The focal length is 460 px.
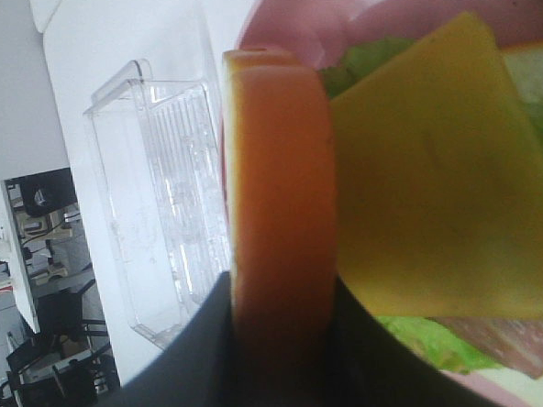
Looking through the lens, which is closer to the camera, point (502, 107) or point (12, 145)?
point (502, 107)

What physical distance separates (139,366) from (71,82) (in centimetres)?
37.7

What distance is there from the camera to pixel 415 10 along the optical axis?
16.1 centimetres

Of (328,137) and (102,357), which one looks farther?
(102,357)

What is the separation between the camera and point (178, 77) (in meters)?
0.34

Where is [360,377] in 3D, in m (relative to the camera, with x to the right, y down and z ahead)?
(0.013, 0.026, 0.070)

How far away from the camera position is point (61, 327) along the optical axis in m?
2.93

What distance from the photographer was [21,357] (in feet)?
9.31

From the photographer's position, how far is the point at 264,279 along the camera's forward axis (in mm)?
80

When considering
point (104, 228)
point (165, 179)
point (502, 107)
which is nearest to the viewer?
point (502, 107)

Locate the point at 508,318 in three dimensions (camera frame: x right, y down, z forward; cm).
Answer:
(6.7, 3.2, 13.2)

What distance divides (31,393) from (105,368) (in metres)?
0.35

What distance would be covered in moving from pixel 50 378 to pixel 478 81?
256.8 cm

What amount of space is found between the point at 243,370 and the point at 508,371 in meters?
0.10

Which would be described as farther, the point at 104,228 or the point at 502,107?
the point at 104,228

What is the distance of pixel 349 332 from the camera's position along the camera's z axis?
8.4 cm

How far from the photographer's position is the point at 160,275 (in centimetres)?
43.0

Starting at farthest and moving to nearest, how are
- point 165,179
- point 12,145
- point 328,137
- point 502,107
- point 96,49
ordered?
1. point 12,145
2. point 96,49
3. point 165,179
4. point 502,107
5. point 328,137

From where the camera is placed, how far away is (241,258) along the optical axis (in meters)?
0.08

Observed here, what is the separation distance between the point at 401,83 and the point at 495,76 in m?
0.03

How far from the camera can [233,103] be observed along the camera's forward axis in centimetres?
8.2

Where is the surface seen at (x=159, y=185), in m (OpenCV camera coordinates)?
(-0.101, -0.016, 0.409)
